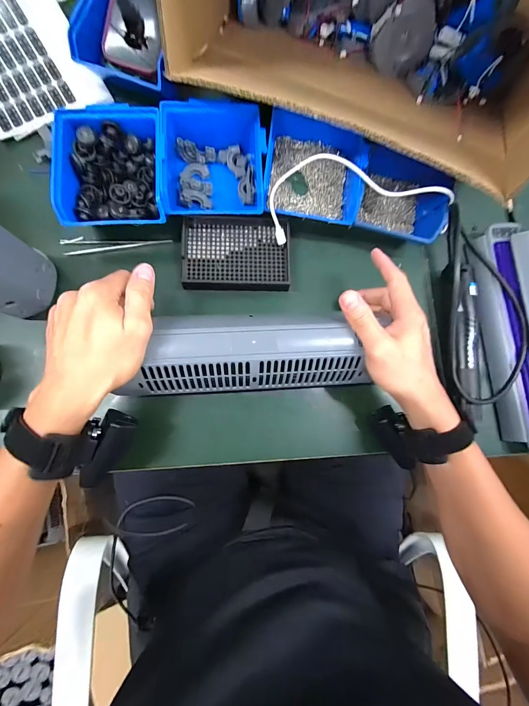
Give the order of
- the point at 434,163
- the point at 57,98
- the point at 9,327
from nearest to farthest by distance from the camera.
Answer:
the point at 434,163
the point at 9,327
the point at 57,98

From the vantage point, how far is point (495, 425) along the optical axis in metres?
0.39

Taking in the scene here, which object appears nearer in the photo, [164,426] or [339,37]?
[164,426]

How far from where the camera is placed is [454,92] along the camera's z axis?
39.7cm

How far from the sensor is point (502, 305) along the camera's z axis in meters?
0.38

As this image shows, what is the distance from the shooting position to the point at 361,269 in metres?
0.39

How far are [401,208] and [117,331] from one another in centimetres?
39.7

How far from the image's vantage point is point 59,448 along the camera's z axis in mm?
231

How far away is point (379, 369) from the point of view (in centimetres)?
27.9

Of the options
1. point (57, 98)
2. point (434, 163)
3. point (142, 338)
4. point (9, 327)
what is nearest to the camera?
point (142, 338)

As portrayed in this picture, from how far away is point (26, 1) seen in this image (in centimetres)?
39.8

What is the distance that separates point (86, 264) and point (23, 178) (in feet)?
0.46

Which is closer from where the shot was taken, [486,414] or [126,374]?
[126,374]

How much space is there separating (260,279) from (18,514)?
0.32 m

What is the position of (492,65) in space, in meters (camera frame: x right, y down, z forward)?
(0.294, -0.370, 0.377)

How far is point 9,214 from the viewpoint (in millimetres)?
382

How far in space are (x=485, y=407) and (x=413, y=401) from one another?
0.20 metres

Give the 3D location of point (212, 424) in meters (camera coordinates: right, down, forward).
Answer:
(-0.066, 0.092, 0.372)

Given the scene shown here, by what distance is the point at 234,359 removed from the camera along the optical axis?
288mm

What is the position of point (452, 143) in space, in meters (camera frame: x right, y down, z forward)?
(0.244, -0.271, 0.379)

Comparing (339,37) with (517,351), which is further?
(339,37)

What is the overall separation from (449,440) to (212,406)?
263mm

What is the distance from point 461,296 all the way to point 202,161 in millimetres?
381
